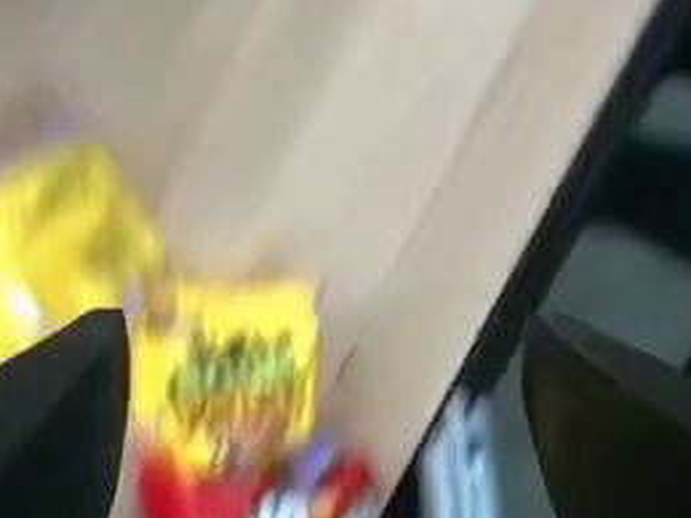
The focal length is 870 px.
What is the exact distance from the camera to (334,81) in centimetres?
25.9

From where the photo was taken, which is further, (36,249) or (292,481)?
(292,481)

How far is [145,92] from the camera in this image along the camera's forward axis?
22.9cm

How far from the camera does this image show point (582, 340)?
3.90 inches

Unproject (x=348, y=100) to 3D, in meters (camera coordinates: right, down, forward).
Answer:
(0.000, -0.049, 0.264)

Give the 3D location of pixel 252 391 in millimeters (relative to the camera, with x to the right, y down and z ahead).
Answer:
(-28, 39, 259)

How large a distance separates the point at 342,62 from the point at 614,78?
0.115 m

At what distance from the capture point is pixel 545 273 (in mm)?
338

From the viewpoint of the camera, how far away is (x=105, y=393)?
3.56 inches

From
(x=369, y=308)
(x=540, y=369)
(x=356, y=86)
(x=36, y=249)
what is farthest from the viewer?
(x=369, y=308)

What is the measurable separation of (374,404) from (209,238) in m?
0.099

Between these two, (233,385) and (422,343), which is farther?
(422,343)

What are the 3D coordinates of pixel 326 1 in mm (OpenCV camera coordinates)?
(-6, -75, 248)

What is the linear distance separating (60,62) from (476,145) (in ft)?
0.471

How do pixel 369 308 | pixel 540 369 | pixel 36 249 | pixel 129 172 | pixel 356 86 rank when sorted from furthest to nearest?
pixel 369 308 > pixel 356 86 > pixel 129 172 > pixel 36 249 > pixel 540 369

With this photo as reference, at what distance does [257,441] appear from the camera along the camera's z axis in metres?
0.263

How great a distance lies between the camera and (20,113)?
0.214 metres

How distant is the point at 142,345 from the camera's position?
24.4 cm

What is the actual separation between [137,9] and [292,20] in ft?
0.152

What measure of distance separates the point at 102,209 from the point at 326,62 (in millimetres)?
81

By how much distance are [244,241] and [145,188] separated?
3.8 centimetres

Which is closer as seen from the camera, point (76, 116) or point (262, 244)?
point (76, 116)

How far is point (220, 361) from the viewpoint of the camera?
25.4 centimetres
